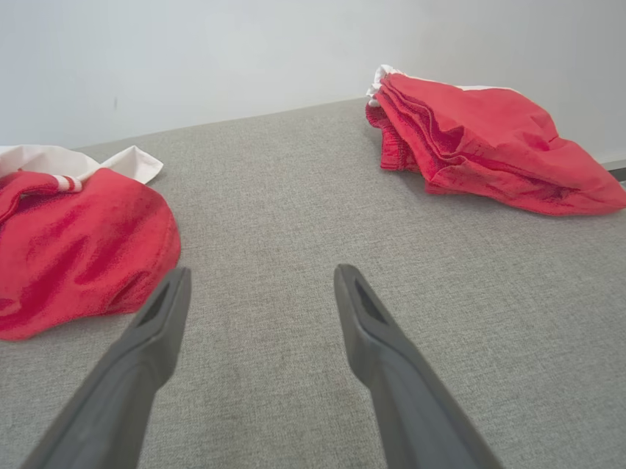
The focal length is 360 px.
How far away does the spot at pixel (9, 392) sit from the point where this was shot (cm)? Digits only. 15.7
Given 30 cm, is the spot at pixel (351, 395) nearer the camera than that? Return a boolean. True
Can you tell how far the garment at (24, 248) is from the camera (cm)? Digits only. 17.0
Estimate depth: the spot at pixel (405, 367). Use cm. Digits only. 7.3
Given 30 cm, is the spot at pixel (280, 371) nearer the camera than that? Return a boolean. True
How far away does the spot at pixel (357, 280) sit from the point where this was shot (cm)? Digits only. 10.3
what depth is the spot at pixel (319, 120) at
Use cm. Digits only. 40.0
